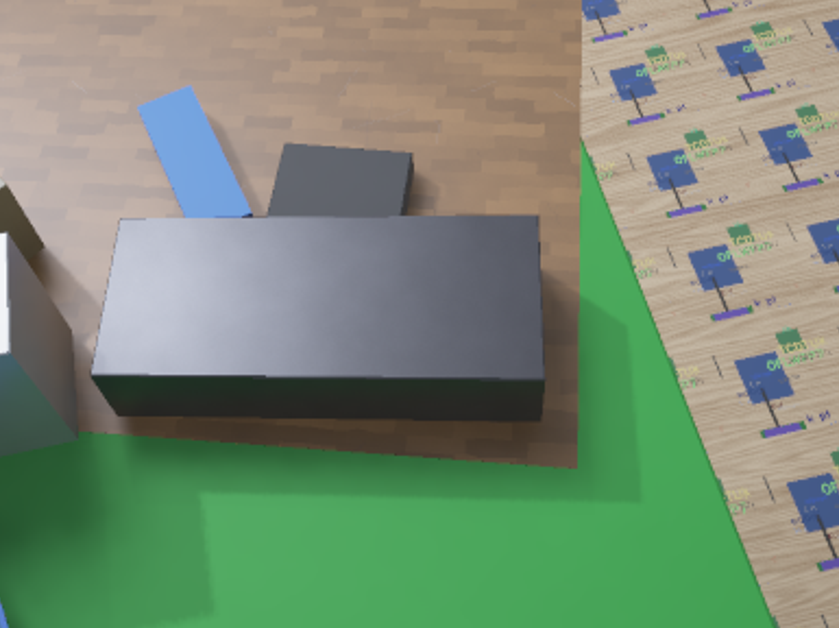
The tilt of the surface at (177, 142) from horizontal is 0 degrees.
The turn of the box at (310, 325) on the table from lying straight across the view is 1 degree.
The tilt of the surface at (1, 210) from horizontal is 90 degrees.
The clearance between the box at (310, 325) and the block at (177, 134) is 6 millimetres.
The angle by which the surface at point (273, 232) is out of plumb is 90 degrees.
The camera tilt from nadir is 28 degrees.
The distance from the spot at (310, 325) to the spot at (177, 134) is 166 millimetres.
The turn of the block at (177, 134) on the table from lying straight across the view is 64 degrees.
